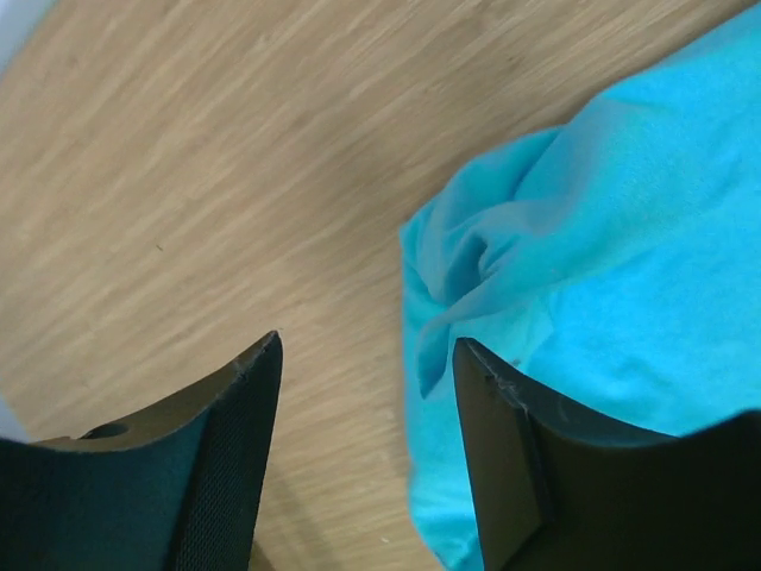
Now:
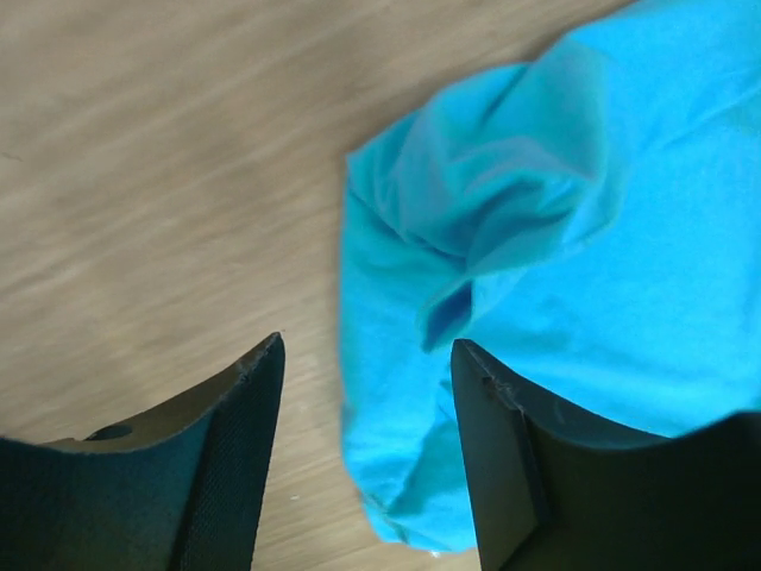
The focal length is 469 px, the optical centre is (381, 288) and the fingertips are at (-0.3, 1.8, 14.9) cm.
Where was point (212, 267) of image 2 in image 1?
[299, 329]
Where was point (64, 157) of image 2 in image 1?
[190, 245]
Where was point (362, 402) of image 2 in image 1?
[423, 460]
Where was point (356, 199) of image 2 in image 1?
[407, 264]
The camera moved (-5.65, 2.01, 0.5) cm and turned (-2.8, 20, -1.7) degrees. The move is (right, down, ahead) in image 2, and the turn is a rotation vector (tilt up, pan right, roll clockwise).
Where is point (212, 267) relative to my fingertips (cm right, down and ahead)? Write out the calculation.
Match in image 1: (299, 329)
Lens distortion: small
Corrected for the turn = (299, 329) rotated by (2.8, -20, 1.7) degrees = (111, 304)
Shift in x = 111 - 212 = -101 px
Pixels from centre = 111 - 381 = -270 px
Depth = (focal length * move right - pixels from centre * move ahead) / shift = (469 * (-5.65) - (-270) * 0.5) / (-101) = (-2649.85 - (-135)) / (-101) = -2514.85 / (-101) = 24.9 cm
Right of the camera = (x - centre x) * depth / focal length = (212 - 381) * 24.9 / 469 = -9.0 cm
Down from the camera = (y - centre y) * depth / focal length = (267 - 288) * 24.9 / 469 = -1.1 cm
Offset = (right, down, depth) - fingertips = (-9.0, -1.1, 24.9) - (-0.3, 1.8, 14.9) = (-8.7, -2.9, 10.0) cm
Between the fingers? no
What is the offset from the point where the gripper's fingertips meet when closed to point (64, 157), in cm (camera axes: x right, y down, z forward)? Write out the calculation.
Match in image 1: (190, 245)
Lens distortion: small
Corrected for the turn = (190, 245) rotated by (2.8, -20, 1.7) degrees = (-44, 198)
Shift in x = -44 - 64 = -108 px
Pixels from centre = -44 - 381 = -425 px
Depth = (focal length * move right - pixels from centre * move ahead) / shift = (469 * (-5.65) - (-425) * 0.5) / (-108) = (-2649.85 - (-212.5)) / (-108) = -2437.35 / (-108) = 22.6 cm
Right of the camera: about -15.5 cm
Down from the camera: about -6.4 cm
Offset = (right, down, depth) - fingertips = (-15.5, -6.4, 22.6) - (-0.3, 1.8, 14.9) = (-15.2, -8.2, 7.7) cm
Between the fingers? no
